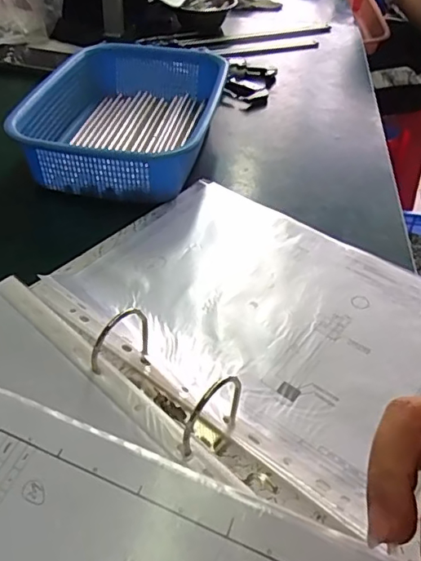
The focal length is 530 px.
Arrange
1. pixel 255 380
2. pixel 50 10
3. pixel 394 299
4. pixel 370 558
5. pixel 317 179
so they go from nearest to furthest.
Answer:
pixel 370 558
pixel 255 380
pixel 394 299
pixel 317 179
pixel 50 10

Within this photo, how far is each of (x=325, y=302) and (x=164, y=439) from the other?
19.6 centimetres

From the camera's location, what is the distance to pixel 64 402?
1.085 feet

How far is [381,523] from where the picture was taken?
7.56 inches

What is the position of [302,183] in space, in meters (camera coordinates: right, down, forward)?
(0.103, -0.111, 0.596)

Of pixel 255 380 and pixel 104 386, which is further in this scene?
pixel 255 380

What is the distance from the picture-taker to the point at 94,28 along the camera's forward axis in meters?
0.906

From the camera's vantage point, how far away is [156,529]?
10.18 inches

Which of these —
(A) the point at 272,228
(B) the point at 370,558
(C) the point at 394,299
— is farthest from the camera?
(A) the point at 272,228

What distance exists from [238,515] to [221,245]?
0.277 metres

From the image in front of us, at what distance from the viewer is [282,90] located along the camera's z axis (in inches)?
30.52

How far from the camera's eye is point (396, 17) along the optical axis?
1430 millimetres

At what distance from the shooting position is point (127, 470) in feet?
0.901

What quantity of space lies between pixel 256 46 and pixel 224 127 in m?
0.303

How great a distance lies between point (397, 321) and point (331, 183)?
0.706 ft

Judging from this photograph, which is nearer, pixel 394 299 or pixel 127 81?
pixel 394 299

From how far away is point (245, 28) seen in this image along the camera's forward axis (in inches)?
41.55

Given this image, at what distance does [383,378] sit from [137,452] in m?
0.204

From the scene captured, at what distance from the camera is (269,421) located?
368 mm

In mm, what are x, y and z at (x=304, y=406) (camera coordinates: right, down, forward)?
(65, 86, 381)

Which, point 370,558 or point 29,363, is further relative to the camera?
point 29,363

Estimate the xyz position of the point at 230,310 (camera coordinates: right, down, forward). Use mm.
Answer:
(16, 24, 444)

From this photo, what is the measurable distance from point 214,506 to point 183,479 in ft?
0.065
